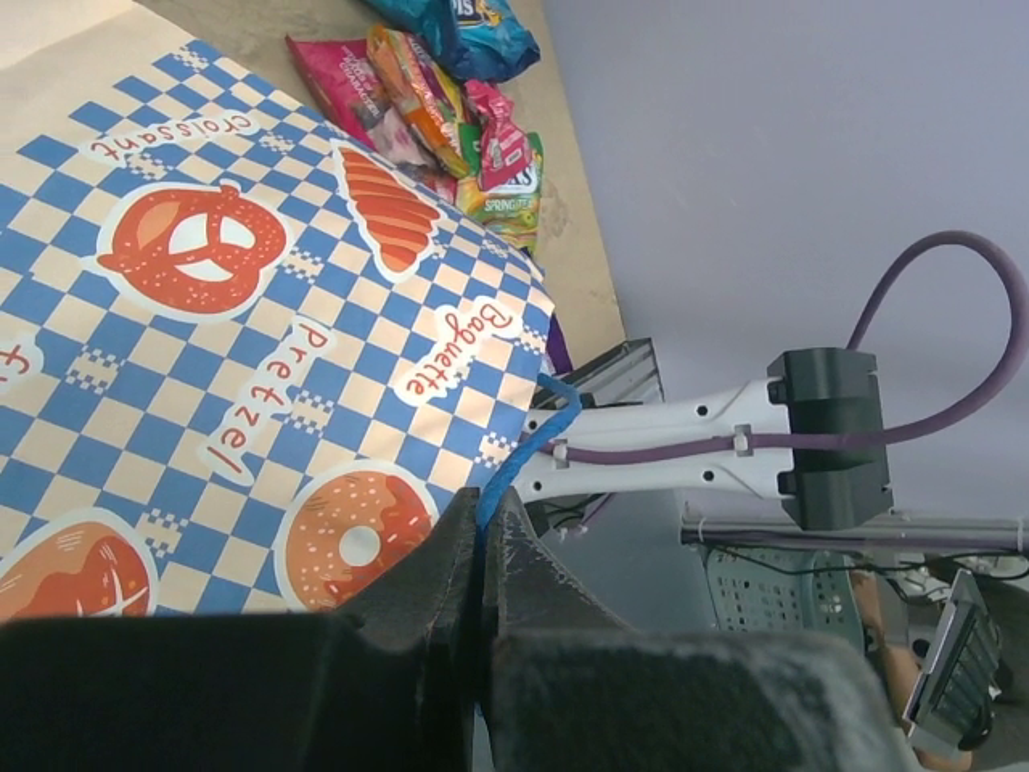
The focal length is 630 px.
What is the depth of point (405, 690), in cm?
4.6
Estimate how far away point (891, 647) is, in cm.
86.9
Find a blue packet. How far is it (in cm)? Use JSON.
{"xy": [494, 41], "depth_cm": 58.6}
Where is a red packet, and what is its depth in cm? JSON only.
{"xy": [505, 143], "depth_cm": 57.9}
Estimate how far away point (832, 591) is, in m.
0.889
